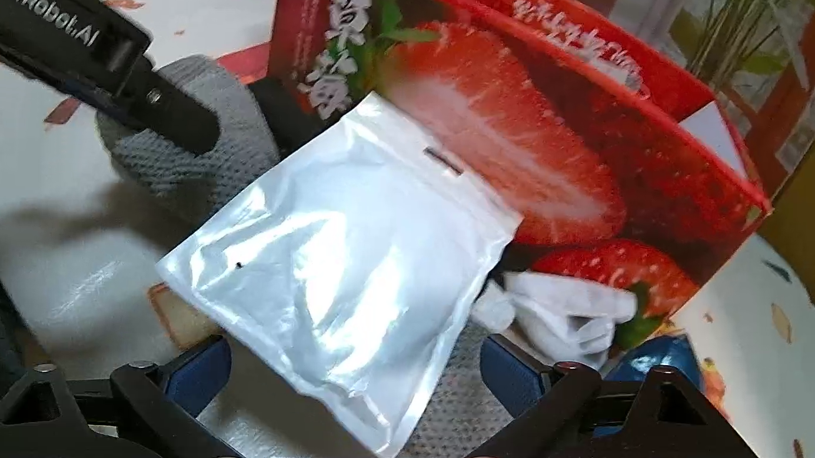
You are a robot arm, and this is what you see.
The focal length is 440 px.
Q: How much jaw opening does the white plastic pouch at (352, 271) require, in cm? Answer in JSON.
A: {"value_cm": 10.4}
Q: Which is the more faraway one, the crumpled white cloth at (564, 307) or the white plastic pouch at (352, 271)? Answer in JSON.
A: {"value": "crumpled white cloth"}
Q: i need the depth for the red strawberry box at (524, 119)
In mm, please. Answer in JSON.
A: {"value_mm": 200}
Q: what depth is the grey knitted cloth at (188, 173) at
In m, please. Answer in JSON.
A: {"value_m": 0.184}
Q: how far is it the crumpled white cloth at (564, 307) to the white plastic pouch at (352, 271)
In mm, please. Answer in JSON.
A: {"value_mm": 117}
